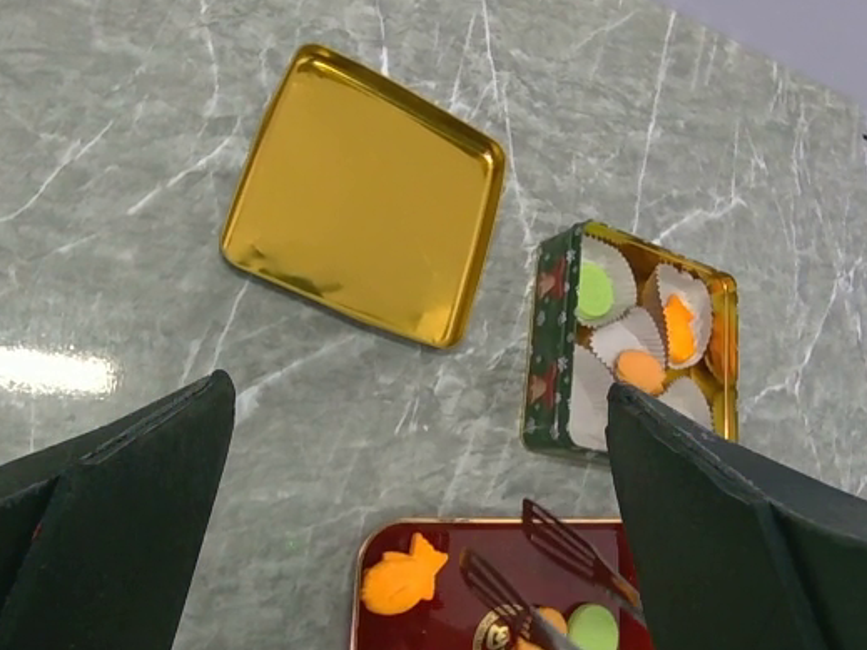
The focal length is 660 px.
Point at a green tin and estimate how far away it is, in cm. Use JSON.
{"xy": [633, 338], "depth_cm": 52.7}
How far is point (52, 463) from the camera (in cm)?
9.2
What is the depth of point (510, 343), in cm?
49.4
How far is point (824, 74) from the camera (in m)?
0.771
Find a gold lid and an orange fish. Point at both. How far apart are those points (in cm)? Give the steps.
Gold lid: pixel (366, 196), depth: about 46.0 cm
Orange fish: pixel (400, 578), depth: about 39.8 cm
Gap across the image: about 24.6 cm
Depth gap = 46.0 - 39.8 = 6.2 cm
Straight-line distance = sqrt(gap across the image^2 + depth gap^2) = sqrt(24.6^2 + 6.2^2) = 25.4 cm
